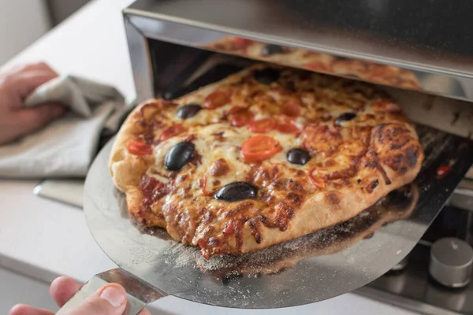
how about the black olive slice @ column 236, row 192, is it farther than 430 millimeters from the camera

Yes.

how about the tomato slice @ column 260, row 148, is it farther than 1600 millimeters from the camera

No.

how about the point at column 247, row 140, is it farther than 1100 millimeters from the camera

No.

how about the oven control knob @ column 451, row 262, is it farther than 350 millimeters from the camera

Yes.

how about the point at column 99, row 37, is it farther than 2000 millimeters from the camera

No.

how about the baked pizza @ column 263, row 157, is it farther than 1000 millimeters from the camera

No.

